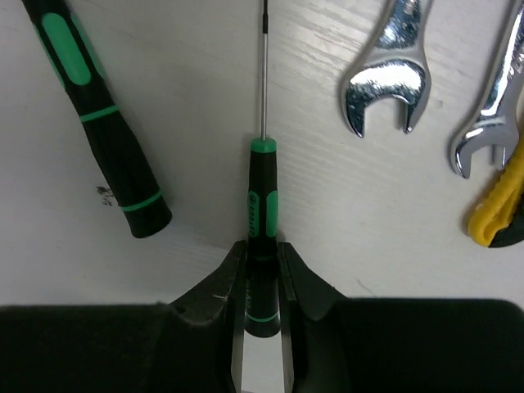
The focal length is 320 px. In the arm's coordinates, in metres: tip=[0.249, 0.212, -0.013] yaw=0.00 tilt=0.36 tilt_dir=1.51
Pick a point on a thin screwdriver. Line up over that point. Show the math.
Thin screwdriver: at (263, 322)
Where the gripper would land: (261, 249)
Gap right in the picture ≈ 0.000 m
Gap up in the picture ≈ -0.027 m
Picture right, in the arm's axes = (cos(yaw), sin(yaw)) = (cos(0.00), sin(0.00)) = (1.000, 0.000)
Picture up, in the arm's axes = (-sin(yaw), cos(yaw)) = (0.000, 1.000)
Move = gap right × picture right + gap up × picture up = 0.000 × (1.000, 0.000) + (-0.027) × (0.000, 1.000) = (0.000, -0.027) m
Goal = tip + move = (0.249, 0.212) + (0.000, -0.027) = (0.249, 0.185) m
Distance to move = √(0.000² + (-0.027)²) = 0.027 m
Already lined up (within 0.02 m)? 0.027 ≥ 0.02, so no
